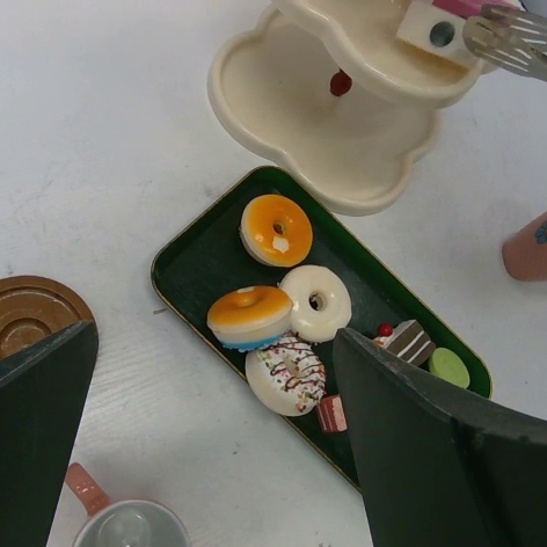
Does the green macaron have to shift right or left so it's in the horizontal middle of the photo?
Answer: left
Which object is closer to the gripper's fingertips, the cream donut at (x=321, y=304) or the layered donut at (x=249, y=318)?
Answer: the layered donut
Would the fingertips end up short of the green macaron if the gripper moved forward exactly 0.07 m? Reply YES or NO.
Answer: YES
